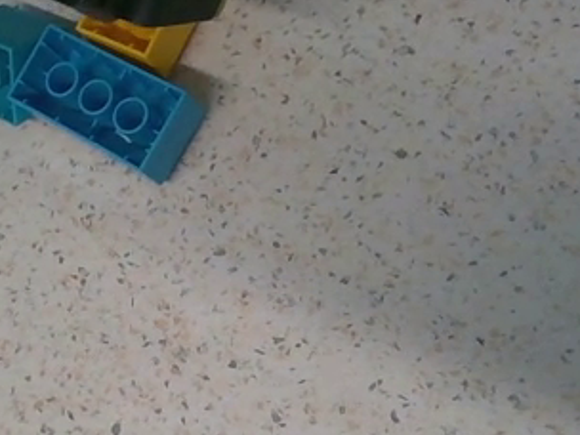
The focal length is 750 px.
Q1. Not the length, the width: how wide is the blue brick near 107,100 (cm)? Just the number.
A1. 3.0

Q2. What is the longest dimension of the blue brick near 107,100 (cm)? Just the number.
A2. 6.8

